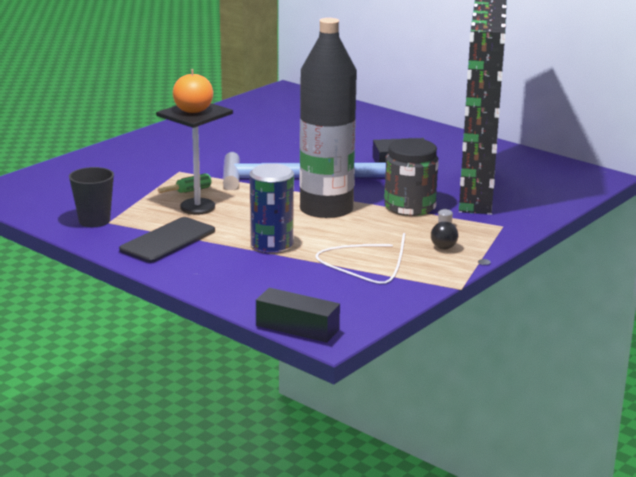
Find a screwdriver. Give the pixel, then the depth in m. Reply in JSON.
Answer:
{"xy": [188, 184], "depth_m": 2.068}

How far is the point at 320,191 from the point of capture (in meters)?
1.972

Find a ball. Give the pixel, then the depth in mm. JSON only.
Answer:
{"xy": [444, 235], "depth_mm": 1864}

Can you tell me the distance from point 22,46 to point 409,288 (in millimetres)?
4235

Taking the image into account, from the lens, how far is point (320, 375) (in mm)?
1596

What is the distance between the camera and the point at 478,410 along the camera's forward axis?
2.590m

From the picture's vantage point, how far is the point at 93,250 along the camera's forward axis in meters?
1.875

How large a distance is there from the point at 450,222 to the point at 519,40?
1.522 feet

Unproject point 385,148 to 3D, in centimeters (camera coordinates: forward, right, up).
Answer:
(218.7, 11.9, 15.8)

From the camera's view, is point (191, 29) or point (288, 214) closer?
point (288, 214)

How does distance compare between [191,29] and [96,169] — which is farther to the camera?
[191,29]

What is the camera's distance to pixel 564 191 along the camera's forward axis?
2107 mm

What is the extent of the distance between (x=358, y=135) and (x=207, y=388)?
92.8cm

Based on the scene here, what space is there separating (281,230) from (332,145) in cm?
17.5

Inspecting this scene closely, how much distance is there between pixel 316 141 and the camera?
193.9cm

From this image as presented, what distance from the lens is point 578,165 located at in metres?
2.216

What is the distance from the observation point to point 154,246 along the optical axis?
73.52 inches

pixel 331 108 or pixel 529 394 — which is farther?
pixel 529 394

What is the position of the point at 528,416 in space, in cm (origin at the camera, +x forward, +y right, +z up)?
(250.8, 42.4, -35.8)
